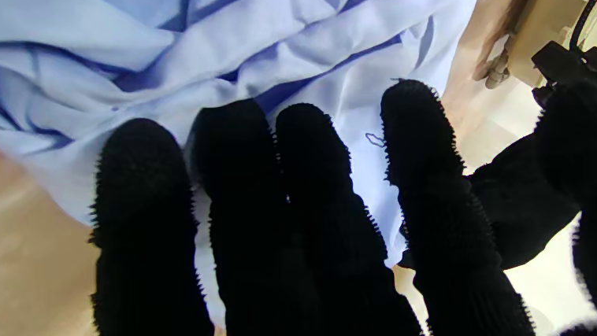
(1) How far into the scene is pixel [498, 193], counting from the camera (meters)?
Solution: 0.272 metres
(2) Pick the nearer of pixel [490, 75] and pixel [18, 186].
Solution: pixel [18, 186]
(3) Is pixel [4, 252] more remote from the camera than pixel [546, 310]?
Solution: nope
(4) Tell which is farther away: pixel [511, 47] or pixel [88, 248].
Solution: pixel [511, 47]
